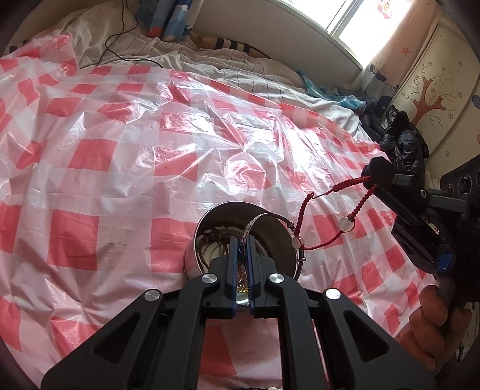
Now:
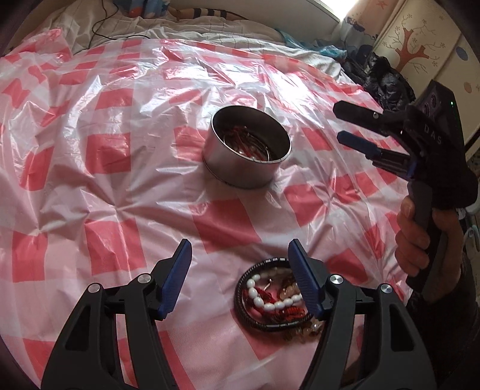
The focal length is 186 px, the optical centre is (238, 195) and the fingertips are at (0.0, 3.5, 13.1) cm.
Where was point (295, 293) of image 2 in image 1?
out of view
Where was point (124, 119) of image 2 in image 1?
[96, 193]
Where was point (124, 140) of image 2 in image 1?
[91, 227]
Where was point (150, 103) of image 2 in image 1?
[130, 171]
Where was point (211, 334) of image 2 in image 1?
out of view
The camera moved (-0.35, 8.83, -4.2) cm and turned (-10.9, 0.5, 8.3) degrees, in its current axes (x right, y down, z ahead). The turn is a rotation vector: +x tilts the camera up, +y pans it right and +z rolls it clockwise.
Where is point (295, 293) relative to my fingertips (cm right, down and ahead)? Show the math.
Match in image 1: out of view, so can't triangulate
Depth ≈ 15.1 cm
Right of the camera ≈ 5.4 cm
Down from the camera ≈ 9.2 cm
From the fingertips = (right, down, depth) - fingertips = (5.4, 9.2, 15.1) - (0.0, 3.5, 13.1) = (5.4, 5.7, 2.0) cm
Would closing now pinch that exact spot? no
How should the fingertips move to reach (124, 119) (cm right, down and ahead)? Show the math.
Match in image 1: (96, 193)
Lens distortion: too large to triangulate
Depth ≈ 19.0 cm
Right of the camera ≈ -14.5 cm
Down from the camera ≈ -9.7 cm
From the fingertips = (right, down, depth) - fingertips = (-14.5, -9.7, 19.0) - (0.0, 3.5, 13.1) = (-14.5, -13.2, 5.9) cm
Would closing now pinch that exact spot? no
